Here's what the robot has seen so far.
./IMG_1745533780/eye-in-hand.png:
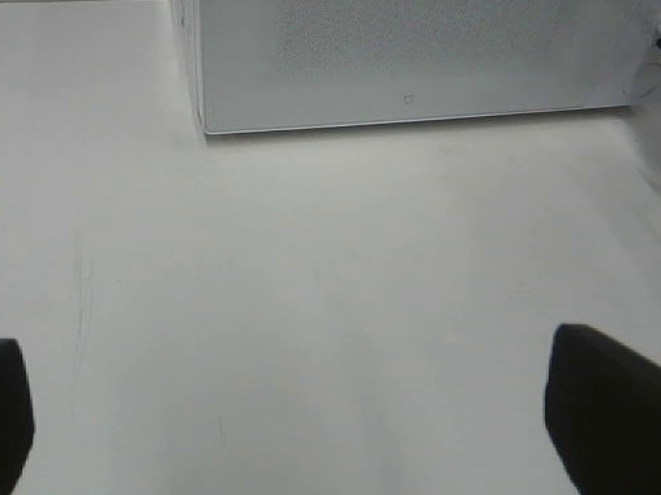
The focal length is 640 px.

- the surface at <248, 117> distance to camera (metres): 0.521
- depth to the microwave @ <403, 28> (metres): 0.489
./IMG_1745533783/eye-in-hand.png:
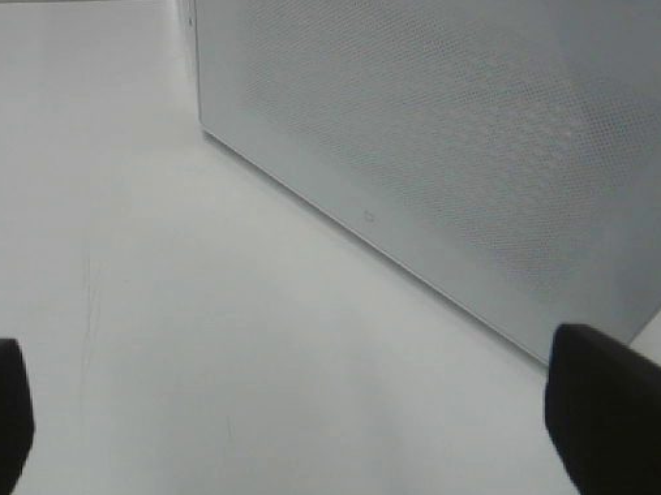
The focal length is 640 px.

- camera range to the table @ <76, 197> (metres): 0.486
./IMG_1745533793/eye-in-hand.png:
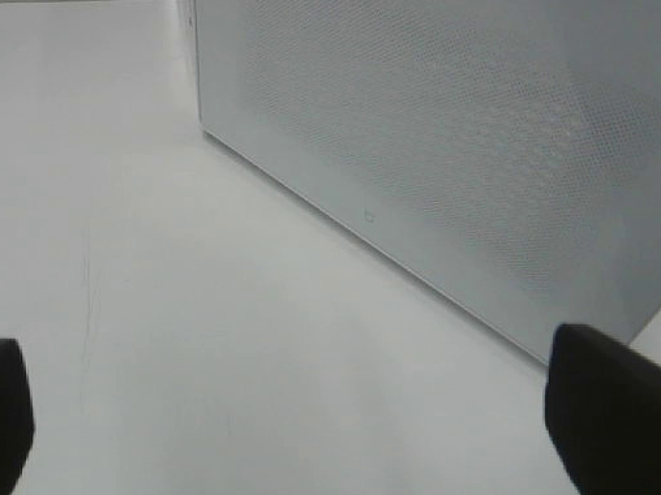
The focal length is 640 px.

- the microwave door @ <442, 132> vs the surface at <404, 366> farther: surface at <404, 366>
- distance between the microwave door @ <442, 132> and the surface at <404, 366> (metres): 0.154
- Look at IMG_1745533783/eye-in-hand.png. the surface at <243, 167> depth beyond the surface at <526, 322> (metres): 0.114
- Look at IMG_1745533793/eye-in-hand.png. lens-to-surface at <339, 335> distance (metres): 0.431
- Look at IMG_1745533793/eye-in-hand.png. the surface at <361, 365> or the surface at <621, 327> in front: surface at <621, 327>
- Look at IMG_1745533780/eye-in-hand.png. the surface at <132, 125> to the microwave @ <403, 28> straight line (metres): 0.241
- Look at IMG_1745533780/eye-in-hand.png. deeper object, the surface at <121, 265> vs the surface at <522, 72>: surface at <522, 72>
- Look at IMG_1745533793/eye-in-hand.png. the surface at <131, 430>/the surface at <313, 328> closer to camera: surface at <131, 430>
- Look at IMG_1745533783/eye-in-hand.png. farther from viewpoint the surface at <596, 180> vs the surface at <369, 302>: surface at <369, 302>
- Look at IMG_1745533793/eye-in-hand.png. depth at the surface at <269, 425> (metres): 0.386
